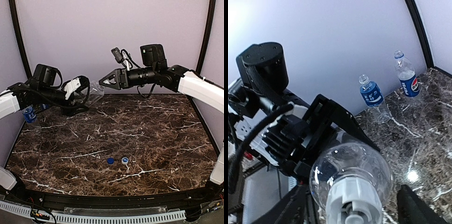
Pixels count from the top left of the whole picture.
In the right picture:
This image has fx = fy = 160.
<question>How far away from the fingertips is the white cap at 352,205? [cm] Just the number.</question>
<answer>2.4</answer>
